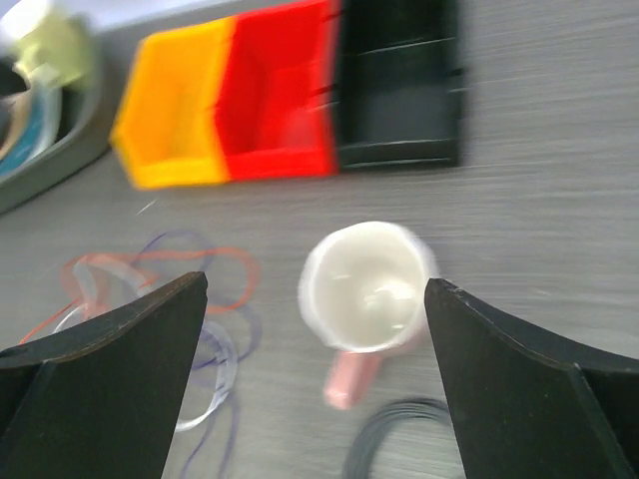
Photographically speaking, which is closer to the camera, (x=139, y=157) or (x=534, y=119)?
(x=534, y=119)

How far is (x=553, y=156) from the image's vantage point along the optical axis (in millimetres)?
344

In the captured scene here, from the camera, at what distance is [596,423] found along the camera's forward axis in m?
0.058

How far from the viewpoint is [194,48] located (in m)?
0.467

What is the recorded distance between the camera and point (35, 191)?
1.803ft

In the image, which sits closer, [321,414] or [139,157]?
[321,414]

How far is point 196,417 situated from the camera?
37.0 cm

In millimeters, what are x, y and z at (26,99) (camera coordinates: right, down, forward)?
(-411, -195, 540)

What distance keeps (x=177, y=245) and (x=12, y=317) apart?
0.255m

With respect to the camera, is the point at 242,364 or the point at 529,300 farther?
the point at 242,364

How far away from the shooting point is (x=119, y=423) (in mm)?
86

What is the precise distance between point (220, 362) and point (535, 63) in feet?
1.398

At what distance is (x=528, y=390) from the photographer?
0.246ft

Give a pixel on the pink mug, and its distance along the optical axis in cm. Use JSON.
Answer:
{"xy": [363, 294], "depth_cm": 30.9}

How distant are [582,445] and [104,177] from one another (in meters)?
0.589

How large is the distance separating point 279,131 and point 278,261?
15.9cm

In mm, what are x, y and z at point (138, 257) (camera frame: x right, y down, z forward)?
(-217, 22, 462)

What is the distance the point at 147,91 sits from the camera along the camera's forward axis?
1.504 ft
